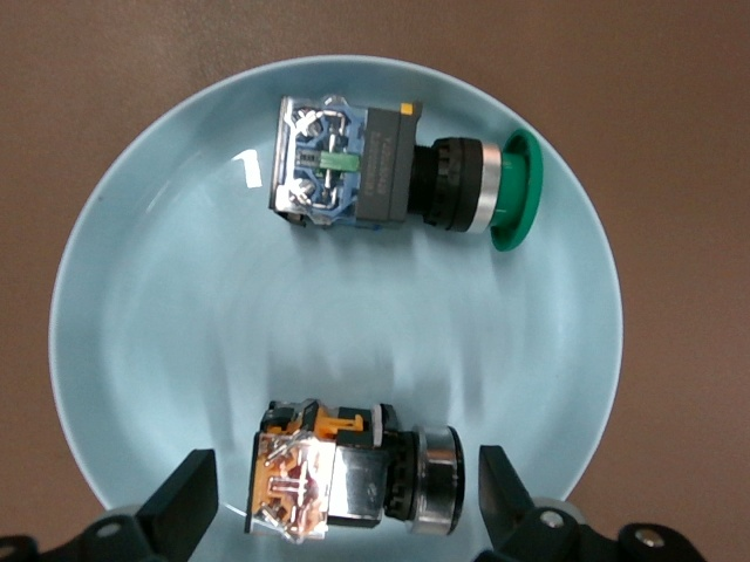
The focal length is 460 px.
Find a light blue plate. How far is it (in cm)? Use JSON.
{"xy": [202, 309], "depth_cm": 15.7}
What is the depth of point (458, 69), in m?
0.160
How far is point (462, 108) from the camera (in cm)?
14.6
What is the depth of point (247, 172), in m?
0.153
